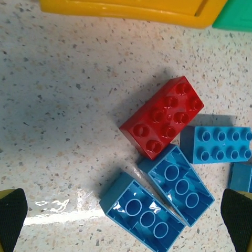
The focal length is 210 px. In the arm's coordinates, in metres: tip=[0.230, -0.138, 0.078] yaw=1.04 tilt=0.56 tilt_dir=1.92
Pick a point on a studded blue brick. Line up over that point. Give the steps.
Studded blue brick: at (218, 143)
Spot straight below the gripper: (91, 166)
Error right in the image ≈ 0.105 m
Error up in the image ≈ 0.014 m
Image right, in the arm's axes = (cos(yaw), sin(yaw)) = (cos(1.04), sin(1.04)) = (0.506, 0.862)
Image up, in the arm's axes = (-sin(yaw), cos(yaw)) = (-0.862, 0.506)
Move = error right · image right + error up · image up = 0.105 · (0.506, 0.862) + 0.014 · (-0.862, 0.506) = (0.041, 0.098) m
New position = tip + move = (0.230, -0.138) + (0.041, 0.098) = (0.271, -0.040) m
Distance to move = √(0.041² + 0.098²) = 0.106 m
Lined up already (within 0.02 m)? 0.106 ≥ 0.02, so no
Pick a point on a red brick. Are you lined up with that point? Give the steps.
Red brick: at (163, 117)
Spot straight below the gripper: (91, 166)
Error right in the image ≈ 0.049 m
Error up in the image ≈ 0.037 m
Image right, in the arm's axes = (cos(yaw), sin(yaw)) = (cos(1.04), sin(1.04)) = (0.506, 0.862)
Image up, in the arm's axes = (-sin(yaw), cos(yaw)) = (-0.862, 0.506)
Move = error right · image right + error up · image up = 0.049 · (0.506, 0.862) + 0.037 · (-0.862, 0.506) = (-0.007, 0.061) m
New position = tip + move = (0.230, -0.138) + (-0.007, 0.061) = (0.223, -0.077) m
Distance to move = √((-0.007)² + 0.061²) = 0.061 m
Lined up (within 0.02 m)? 0.061 ≥ 0.02, so no
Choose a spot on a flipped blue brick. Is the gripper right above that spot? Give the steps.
Flipped blue brick: at (143, 214)
Spot straight below the gripper: (91, 166)
Error right in the image ≈ 0.034 m
Error up in the image ≈ -0.034 m
Image right, in the arm's axes = (cos(yaw), sin(yaw)) = (cos(1.04), sin(1.04)) = (0.506, 0.862)
Image up, in the arm's axes = (-sin(yaw), cos(yaw)) = (-0.862, 0.506)
Move = error right · image right + error up · image up = 0.034 · (0.506, 0.862) + (-0.034) · (-0.862, 0.506) = (0.047, 0.012) m
New position = tip + move = (0.230, -0.138) + (0.047, 0.012) = (0.277, -0.126) m
Distance to move = √(0.047² + 0.012²) = 0.049 m
Lined up (within 0.02 m)? 0.049 ≥ 0.02, so no
